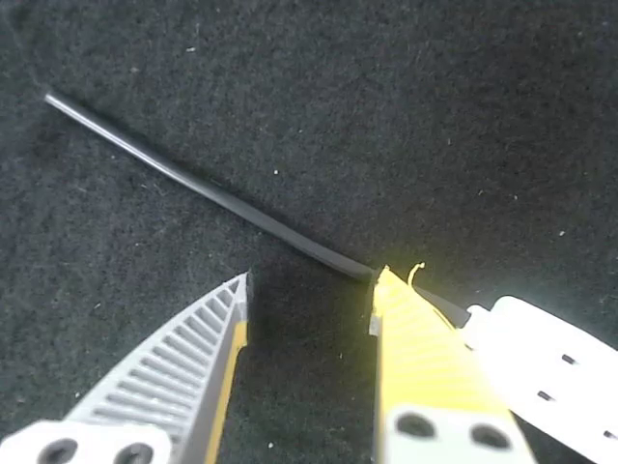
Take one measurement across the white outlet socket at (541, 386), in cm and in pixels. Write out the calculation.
Real size: about 2.8 cm
Edge pixels: (522, 418), (578, 329)
Size in the image = sqrt((578 - 522)^2 + (418 - 329)^2) = 105 px
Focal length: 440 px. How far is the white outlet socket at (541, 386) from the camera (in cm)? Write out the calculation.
Depth = focal length * real size / size in the image = 440 * 2.8 / 105 = 11.7 cm
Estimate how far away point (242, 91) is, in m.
0.123
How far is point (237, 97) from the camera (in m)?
0.123
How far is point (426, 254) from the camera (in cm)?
13.1
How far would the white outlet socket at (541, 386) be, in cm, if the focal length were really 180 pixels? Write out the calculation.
Depth = focal length * real size / size in the image = 180 * 2.8 / 105 = 4.8 cm
